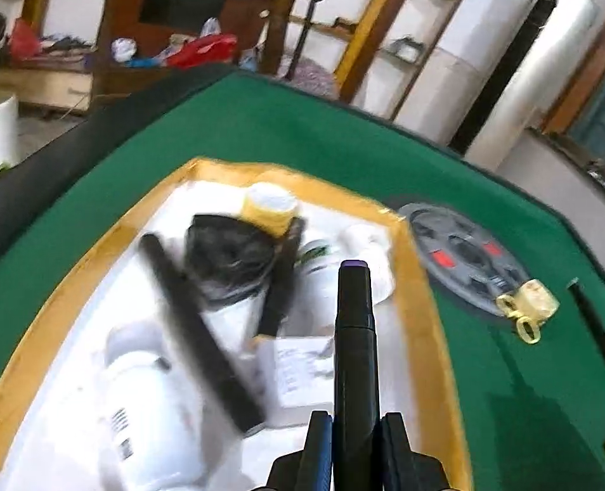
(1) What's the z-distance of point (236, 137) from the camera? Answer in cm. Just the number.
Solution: 45.3
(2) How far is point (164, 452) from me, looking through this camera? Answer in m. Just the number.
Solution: 0.125
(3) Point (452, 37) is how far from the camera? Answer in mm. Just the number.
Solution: 2032
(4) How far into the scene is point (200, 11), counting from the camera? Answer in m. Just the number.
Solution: 1.987
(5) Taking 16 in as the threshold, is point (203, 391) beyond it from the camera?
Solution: No.
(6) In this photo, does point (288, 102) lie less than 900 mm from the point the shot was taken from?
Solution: Yes.
